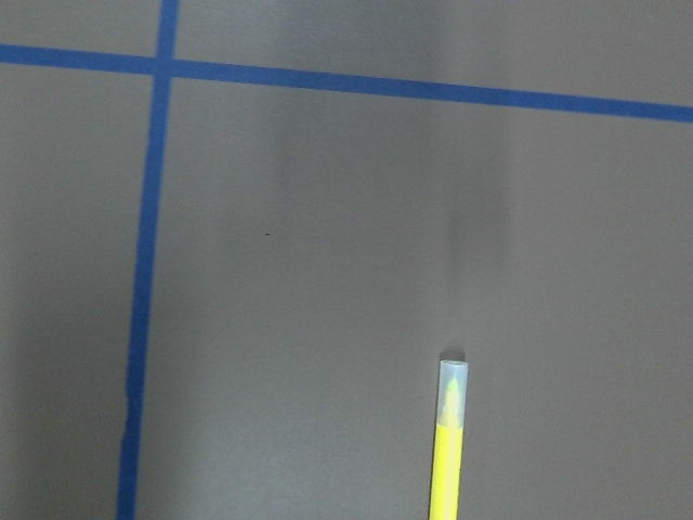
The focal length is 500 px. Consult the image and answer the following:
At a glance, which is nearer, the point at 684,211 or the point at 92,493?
the point at 92,493

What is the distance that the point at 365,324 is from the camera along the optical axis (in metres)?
0.287

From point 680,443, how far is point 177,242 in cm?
32.4

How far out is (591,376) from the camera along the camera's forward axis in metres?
0.300

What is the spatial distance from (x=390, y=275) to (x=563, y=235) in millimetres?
108

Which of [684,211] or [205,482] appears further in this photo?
[684,211]

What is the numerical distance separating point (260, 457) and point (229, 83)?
21.1 centimetres

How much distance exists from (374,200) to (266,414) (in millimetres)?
136

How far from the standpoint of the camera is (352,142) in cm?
28.7

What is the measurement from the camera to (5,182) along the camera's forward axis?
270 mm

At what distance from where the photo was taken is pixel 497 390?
0.294 m

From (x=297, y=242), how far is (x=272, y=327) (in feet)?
0.165

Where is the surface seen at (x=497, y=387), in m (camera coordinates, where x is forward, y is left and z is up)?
(0.294, -0.089, -0.076)

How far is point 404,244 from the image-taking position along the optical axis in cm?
29.0

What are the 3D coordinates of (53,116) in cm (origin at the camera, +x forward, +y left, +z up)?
(27.2, 16.0, 7.7)

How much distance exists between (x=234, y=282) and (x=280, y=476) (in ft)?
0.369

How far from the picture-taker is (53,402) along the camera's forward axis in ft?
0.889

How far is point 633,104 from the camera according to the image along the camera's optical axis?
0.994 ft

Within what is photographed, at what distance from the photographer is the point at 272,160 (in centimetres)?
28.3

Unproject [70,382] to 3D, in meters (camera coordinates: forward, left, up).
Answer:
(0.272, 0.150, -0.068)
